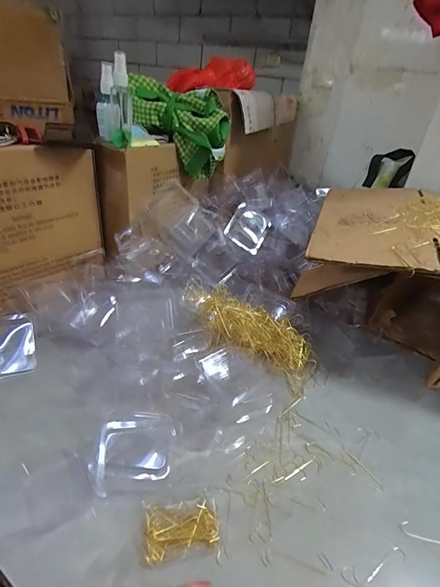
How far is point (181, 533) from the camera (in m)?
0.320
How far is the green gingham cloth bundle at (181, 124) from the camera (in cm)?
67.9
